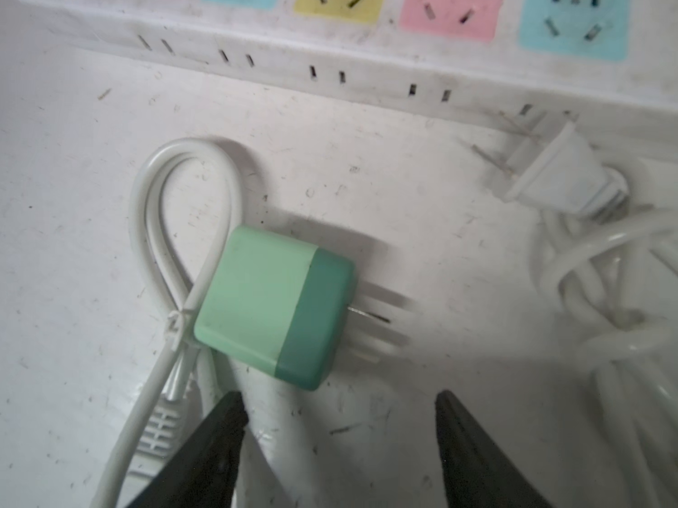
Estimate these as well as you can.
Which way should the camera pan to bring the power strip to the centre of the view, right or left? Right.
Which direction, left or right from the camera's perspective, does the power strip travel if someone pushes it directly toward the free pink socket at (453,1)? Left.
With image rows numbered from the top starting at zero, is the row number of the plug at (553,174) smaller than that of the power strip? No.
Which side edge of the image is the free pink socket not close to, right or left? Left.
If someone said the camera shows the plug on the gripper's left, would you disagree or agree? Disagree.
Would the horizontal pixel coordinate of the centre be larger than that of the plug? No.
